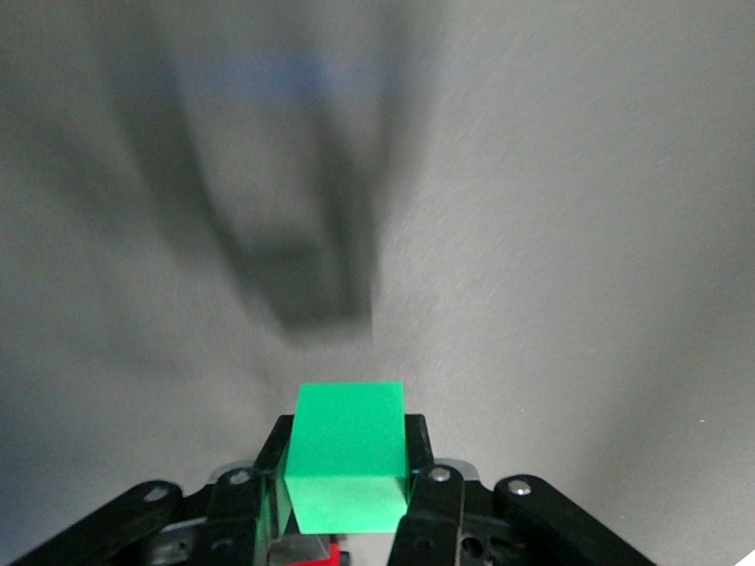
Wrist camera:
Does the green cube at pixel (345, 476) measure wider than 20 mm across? yep
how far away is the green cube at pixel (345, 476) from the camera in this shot ~12.6 cm
